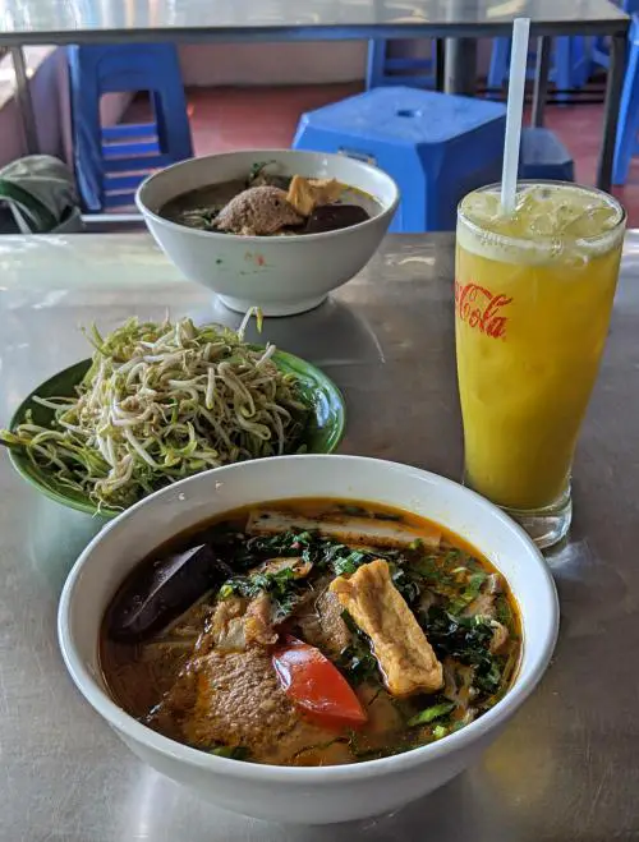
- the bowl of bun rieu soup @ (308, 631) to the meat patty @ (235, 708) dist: 53 mm.
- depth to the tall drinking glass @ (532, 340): 620 mm.
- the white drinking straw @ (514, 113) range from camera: 612 mm.
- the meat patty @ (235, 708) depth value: 523 mm.
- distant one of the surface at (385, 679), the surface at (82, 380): The surface at (82, 380).
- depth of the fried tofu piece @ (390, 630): 548 mm.
